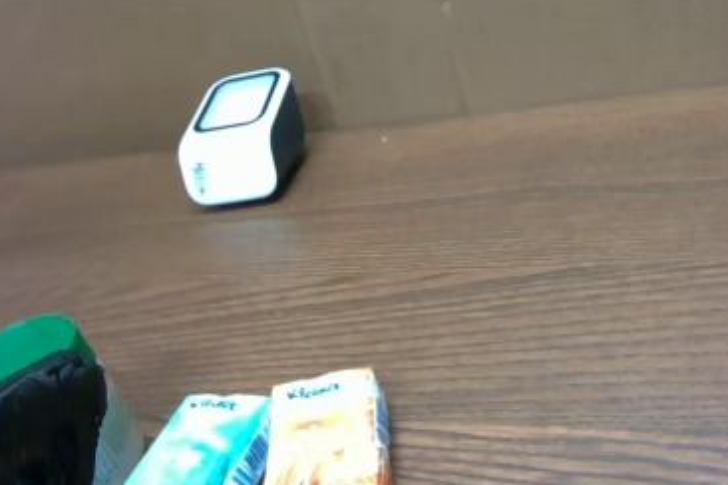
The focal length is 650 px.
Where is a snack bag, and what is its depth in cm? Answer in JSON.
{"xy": [331, 438], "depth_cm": 28.8}
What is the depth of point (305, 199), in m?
0.565
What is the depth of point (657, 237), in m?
0.406
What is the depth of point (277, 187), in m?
0.596
